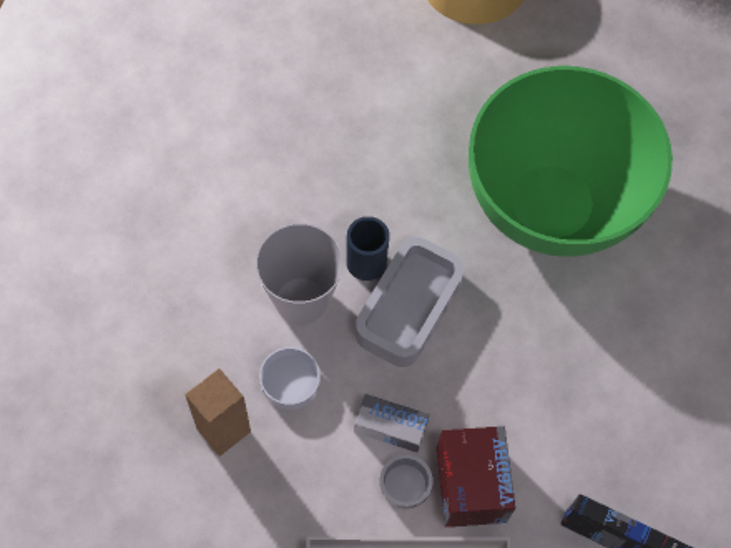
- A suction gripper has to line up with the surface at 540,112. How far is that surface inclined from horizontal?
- 62°
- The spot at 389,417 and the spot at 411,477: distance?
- 5.7 centimeters
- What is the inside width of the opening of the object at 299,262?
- 7.3 centimeters
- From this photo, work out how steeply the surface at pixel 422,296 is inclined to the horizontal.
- 0°
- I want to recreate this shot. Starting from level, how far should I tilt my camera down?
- 66°
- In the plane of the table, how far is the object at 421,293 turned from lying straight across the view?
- 61°
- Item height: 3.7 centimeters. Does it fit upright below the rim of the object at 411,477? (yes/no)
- No
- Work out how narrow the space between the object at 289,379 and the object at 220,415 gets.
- 3.0 centimeters
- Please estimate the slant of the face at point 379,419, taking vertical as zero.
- 90°
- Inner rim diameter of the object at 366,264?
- 3.2 centimeters
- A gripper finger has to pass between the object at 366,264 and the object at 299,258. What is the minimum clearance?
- 2.0 centimeters
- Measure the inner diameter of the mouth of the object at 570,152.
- 17.1 centimeters
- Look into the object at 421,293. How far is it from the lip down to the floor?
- 1.9 centimeters
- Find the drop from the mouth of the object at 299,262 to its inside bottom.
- 8.5 centimeters
